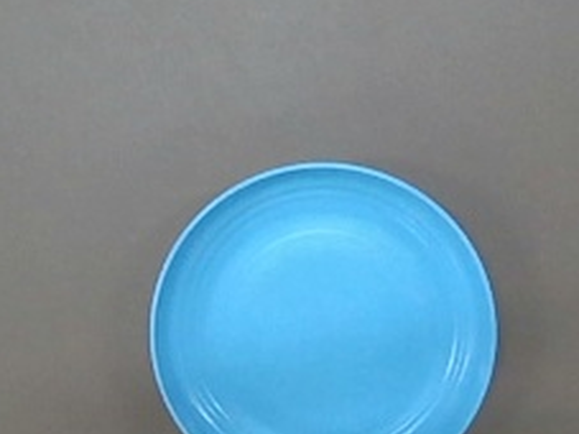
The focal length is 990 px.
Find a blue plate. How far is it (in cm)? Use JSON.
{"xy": [322, 322], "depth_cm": 58.2}
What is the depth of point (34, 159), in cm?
57.4
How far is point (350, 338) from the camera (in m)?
0.583
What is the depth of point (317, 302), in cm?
58.1
